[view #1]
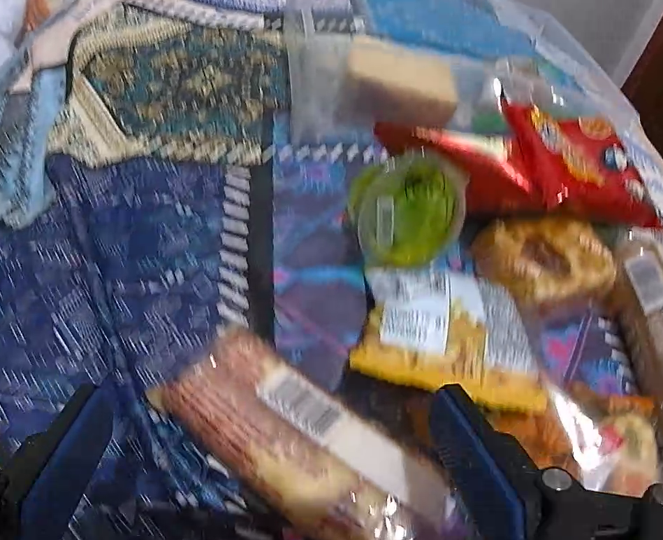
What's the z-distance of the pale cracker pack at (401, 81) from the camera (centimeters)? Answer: Roughly 22.6cm from the viewpoint.
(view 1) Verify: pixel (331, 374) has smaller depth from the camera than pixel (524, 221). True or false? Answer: True.
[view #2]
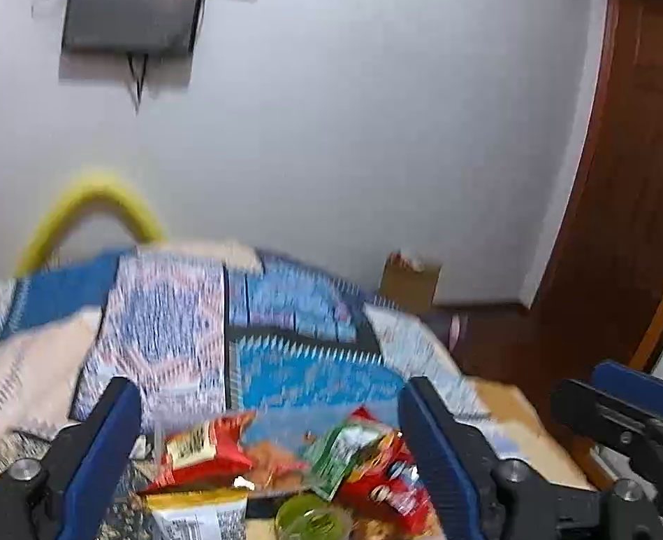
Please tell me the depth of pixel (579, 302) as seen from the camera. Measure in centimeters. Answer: I'd say 192.1cm.
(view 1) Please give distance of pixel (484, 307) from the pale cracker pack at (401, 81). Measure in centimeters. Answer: 14.1cm or so.
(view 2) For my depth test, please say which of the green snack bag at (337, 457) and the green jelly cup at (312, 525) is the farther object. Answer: My answer is the green snack bag.
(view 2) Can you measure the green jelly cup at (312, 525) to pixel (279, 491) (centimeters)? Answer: The distance is about 4.3cm.
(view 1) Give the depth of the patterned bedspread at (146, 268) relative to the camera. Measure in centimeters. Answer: Around 18.8cm.
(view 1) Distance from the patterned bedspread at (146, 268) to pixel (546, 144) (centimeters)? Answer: Best guess: 21.4cm.
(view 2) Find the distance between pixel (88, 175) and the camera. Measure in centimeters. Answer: I'd say 116.5cm.
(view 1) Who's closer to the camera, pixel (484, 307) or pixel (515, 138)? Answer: That would be pixel (484, 307).
